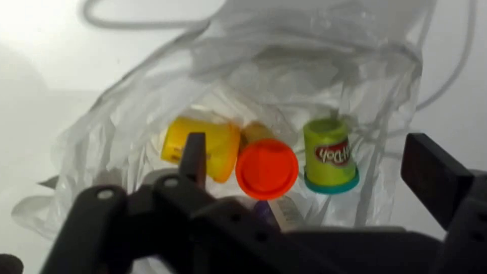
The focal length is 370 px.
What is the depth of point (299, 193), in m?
0.368
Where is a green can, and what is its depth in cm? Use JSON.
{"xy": [327, 158], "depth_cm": 31.9}
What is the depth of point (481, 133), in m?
0.415
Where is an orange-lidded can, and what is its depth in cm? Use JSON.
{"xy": [267, 168], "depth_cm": 29.3}
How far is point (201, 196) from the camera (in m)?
0.107
